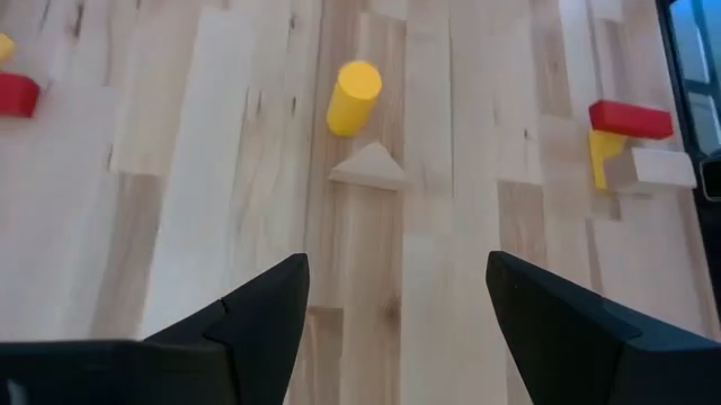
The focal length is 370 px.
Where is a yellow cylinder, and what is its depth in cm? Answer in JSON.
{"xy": [358, 83], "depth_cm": 24.4}
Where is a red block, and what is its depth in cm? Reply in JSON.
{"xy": [622, 118], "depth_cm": 32.1}
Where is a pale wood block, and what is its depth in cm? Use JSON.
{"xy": [647, 170], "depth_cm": 29.4}
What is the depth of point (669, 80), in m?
0.415
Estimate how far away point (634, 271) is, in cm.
33.7
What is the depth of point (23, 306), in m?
0.220
